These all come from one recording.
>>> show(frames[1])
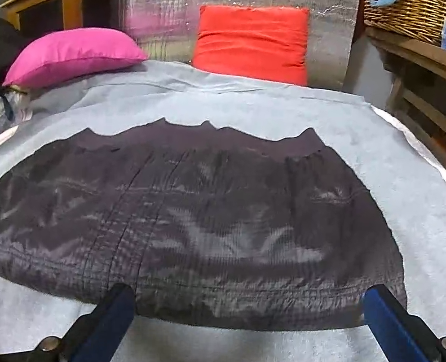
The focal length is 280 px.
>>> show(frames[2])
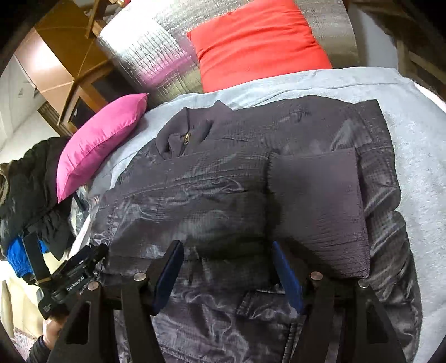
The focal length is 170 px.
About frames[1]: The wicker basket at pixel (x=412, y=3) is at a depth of 48.4 centimetres.
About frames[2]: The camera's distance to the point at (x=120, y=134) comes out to 36.4 centimetres.
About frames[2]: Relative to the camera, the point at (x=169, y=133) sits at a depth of 31.9 centimetres.
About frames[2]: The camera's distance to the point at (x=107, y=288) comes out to 6.3 centimetres.
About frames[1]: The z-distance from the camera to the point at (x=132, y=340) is 22.2 centimetres.
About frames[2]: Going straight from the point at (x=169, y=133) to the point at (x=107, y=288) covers 31.4 centimetres.
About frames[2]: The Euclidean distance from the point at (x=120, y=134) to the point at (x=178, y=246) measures 40.5 centimetres.
